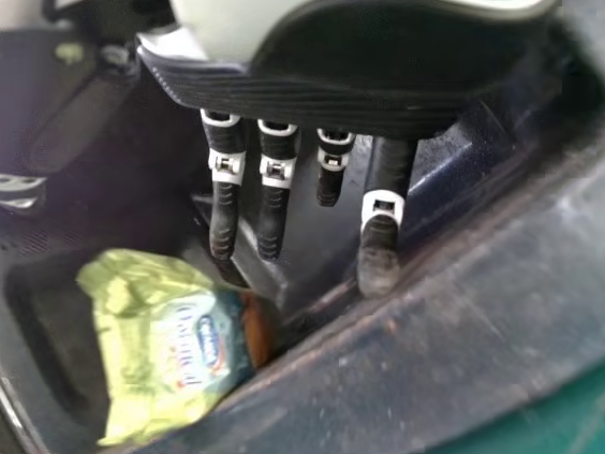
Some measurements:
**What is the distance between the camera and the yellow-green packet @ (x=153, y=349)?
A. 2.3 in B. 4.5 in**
B. 4.5 in

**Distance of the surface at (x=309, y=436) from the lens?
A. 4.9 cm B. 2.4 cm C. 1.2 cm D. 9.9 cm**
D. 9.9 cm

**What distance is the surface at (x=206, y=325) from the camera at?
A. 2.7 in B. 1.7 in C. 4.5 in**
C. 4.5 in

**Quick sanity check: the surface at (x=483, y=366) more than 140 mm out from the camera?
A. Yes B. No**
B. No

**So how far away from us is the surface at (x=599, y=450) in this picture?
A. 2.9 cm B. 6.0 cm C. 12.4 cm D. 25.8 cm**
B. 6.0 cm

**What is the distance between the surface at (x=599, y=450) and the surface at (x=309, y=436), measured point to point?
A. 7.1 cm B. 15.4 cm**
A. 7.1 cm

